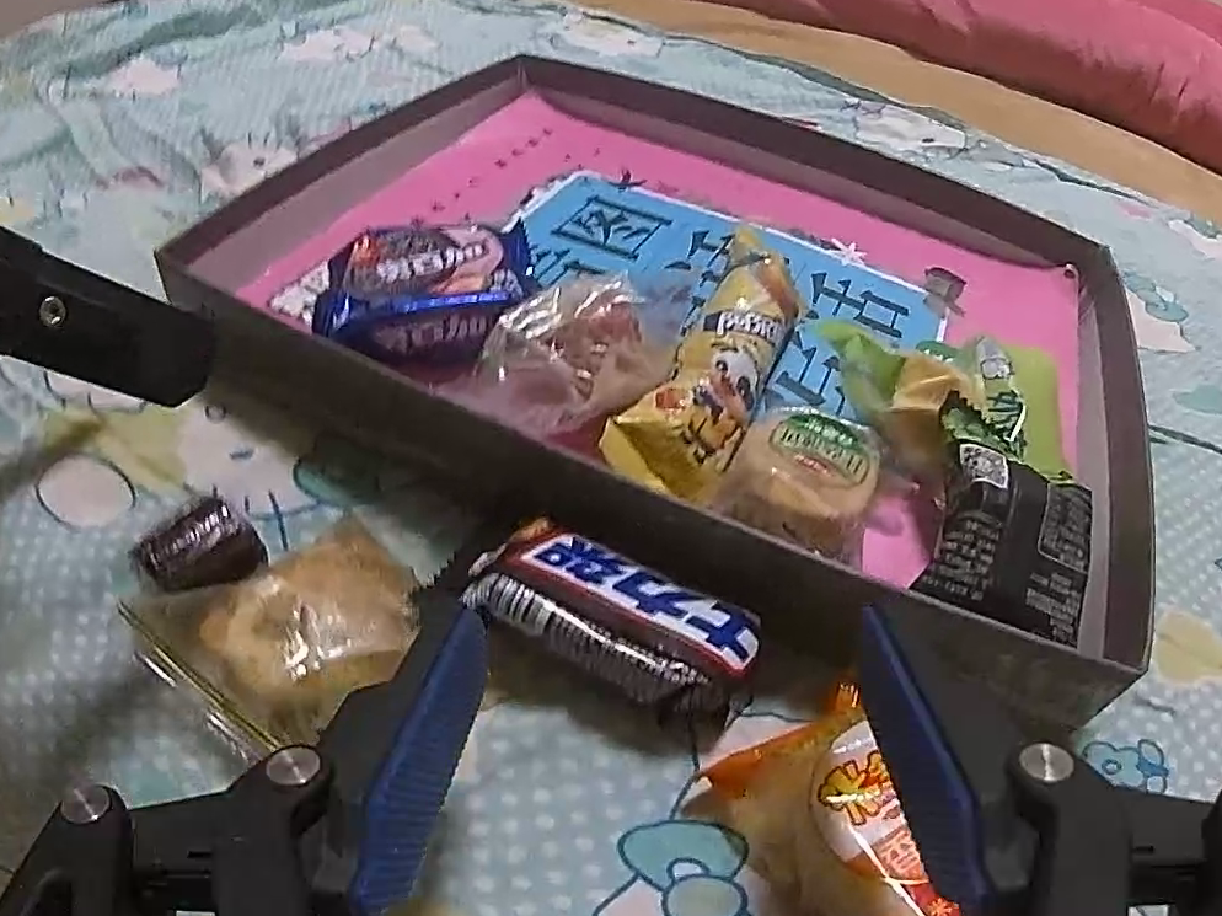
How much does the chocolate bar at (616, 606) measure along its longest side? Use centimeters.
6.3

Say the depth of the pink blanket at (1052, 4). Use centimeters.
54.8

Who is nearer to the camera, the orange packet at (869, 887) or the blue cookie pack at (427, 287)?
orange packet

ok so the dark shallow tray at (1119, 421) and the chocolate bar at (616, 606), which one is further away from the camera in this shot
dark shallow tray

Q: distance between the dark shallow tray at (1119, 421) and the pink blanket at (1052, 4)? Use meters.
0.537

